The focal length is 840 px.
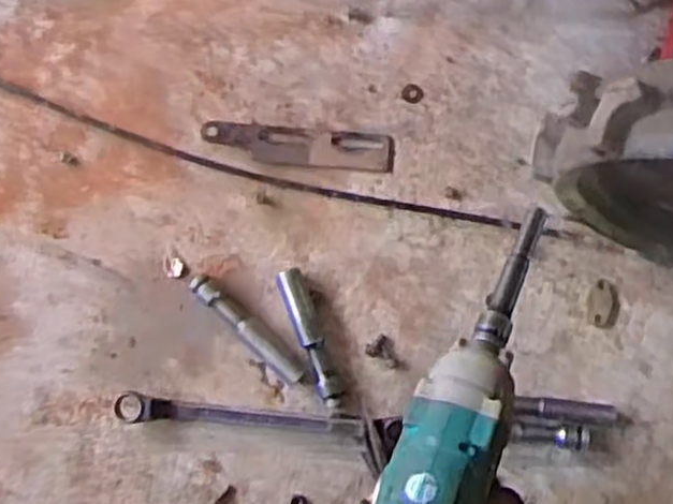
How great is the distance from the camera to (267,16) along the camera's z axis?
2.576 feet

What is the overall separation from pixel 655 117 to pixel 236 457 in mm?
466

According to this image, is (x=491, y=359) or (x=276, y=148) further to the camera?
(x=276, y=148)

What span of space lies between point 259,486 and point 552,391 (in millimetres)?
282

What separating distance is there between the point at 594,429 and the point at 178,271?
0.405 meters

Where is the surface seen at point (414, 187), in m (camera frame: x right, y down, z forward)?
(0.073, -0.060, 0.776)

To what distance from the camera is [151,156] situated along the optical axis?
0.772 m

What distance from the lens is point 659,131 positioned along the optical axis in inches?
20.26

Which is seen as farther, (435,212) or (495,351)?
(435,212)

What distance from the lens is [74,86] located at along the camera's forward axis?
2.522 feet

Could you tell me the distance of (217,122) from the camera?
0.774 m

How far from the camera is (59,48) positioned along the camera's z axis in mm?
769

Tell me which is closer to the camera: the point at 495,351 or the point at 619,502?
the point at 495,351

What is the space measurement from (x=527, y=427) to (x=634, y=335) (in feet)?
0.436

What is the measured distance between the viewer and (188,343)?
0.765 m

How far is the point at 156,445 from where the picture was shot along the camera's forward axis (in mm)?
764

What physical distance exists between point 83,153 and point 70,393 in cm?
21.7

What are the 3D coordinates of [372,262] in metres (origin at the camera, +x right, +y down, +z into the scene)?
(0.034, 0.009, 0.774)

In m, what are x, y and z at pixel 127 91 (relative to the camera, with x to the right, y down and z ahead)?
(-0.190, -0.146, 0.770)

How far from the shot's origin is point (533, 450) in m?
0.759

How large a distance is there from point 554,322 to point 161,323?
362 mm
